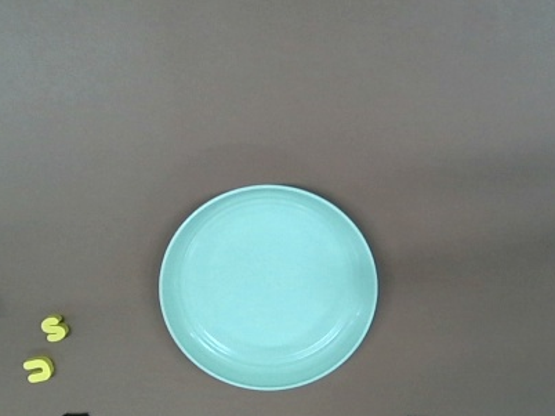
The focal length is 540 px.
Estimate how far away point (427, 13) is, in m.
0.449
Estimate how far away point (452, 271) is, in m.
0.509
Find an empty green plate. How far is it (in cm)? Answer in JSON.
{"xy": [268, 285], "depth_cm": 50.6}
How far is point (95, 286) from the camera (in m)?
0.508
